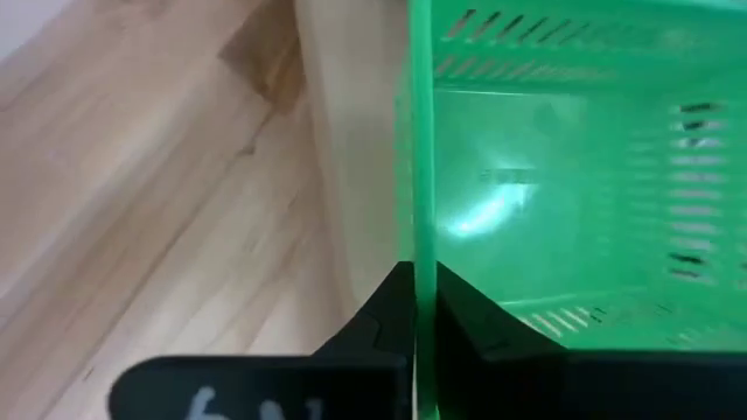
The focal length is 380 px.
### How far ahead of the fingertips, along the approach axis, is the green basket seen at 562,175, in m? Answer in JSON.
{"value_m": 0.105}

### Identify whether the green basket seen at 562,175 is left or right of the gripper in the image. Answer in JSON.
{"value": "right"}

